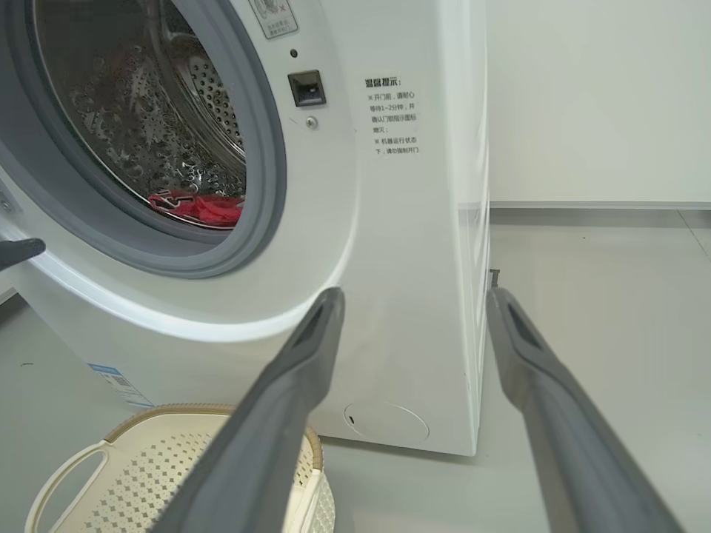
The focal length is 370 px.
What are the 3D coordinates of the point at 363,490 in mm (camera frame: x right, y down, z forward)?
(9, 278, 450)

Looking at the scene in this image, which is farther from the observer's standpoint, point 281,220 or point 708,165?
point 708,165

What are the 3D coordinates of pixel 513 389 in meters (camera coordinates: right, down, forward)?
(0.035, 0.028, 0.078)

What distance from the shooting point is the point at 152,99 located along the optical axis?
0.60 m

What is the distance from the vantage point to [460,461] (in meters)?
0.45

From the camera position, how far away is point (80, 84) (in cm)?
45.0

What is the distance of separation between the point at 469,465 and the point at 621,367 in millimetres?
281

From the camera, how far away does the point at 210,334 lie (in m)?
0.42

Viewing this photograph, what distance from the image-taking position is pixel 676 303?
1.865ft

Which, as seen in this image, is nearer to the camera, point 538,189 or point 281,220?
point 281,220

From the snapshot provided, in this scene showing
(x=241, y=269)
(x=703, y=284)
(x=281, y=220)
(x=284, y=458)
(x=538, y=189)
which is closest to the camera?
(x=284, y=458)

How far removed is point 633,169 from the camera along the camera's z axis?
2.202 ft

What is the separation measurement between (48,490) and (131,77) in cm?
54.1

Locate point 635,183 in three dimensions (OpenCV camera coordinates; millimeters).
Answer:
(582, -175, 688)

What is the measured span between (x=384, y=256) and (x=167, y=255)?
243 millimetres

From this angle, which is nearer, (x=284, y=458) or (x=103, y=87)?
(x=284, y=458)

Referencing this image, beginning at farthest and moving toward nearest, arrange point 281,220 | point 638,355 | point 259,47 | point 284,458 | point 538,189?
point 538,189
point 638,355
point 281,220
point 259,47
point 284,458

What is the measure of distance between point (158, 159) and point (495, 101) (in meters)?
0.61

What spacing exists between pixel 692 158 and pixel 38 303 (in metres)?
1.09

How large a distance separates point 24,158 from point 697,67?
93.8 centimetres

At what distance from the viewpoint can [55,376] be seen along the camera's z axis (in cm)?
77.9

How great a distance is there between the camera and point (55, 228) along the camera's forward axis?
409mm

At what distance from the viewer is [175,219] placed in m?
0.45
